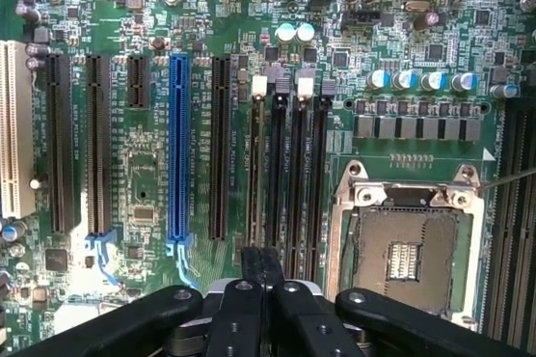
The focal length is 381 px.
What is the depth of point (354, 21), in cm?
17.3
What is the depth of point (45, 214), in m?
0.198
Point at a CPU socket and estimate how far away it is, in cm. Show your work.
Pixel: (401, 245)
Opposite edges: (329, 237), (480, 247)
Size in pixels = √((480 - 329)² + (247 - 237)²) = 151 px
Real size ≈ 7.7 cm
Distance = focal length × real size / size in pixels = 381 × 7.7 / 151 = 19.4 cm
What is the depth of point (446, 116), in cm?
18.4
